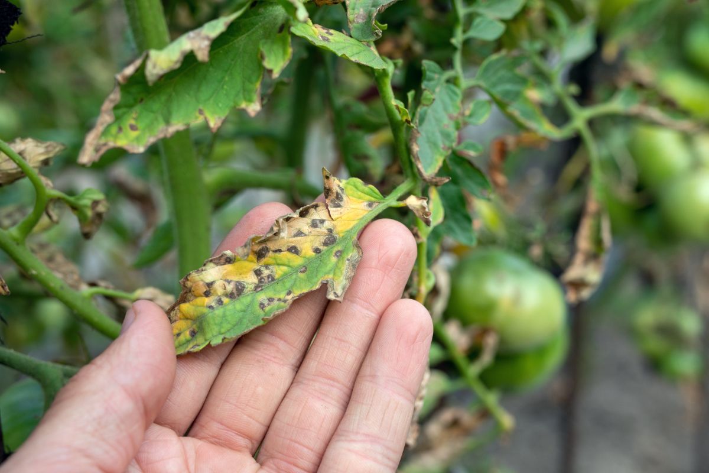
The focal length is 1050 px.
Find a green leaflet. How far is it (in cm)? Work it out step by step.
Position in the image: (277, 267)
Opposite edges: (174, 335), (403, 188)
Apparent size = √((403 − 174)² + (335 − 188)²) = 272 px
Actual size ≈ 8.2 cm
Depth = focal length × actual size ÷ apparent size = 1050 × 8.2 ÷ 272 = 31.7 cm
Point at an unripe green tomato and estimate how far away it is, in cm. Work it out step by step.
Position in the image: (507, 298)
Opposite edges: (453, 270), (562, 326)
Apparent size = √((562 − 453)² + (326 − 270)²) = 123 px
Actual size ≈ 5.7 cm
Depth = focal length × actual size ÷ apparent size = 1050 × 5.7 ÷ 123 = 48.7 cm
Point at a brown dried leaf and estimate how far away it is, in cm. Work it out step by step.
Position in the image: (588, 253)
Opposite edges: (576, 303), (592, 191)
Apparent size = √((592 − 576)² + (303 − 191)²) = 113 px
Actual size ≈ 4.5 cm
Depth = focal length × actual size ÷ apparent size = 1050 × 4.5 ÷ 113 = 41.8 cm
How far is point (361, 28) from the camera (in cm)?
30.8
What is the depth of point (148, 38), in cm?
34.6
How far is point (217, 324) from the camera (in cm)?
31.5
